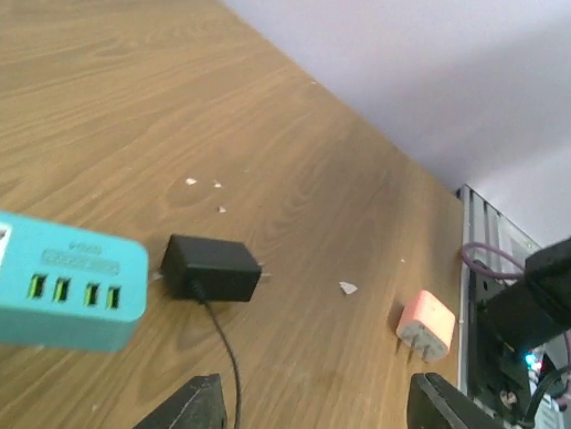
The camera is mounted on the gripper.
**Question:** If the teal power strip were nudged slightly rightward in the image, would it get farther sideways from the plug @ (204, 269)?
**Answer:** No

**Question:** Would a coin placed midway between the plug and the teal power strip be on the left of the teal power strip in the photo?
**Answer:** No

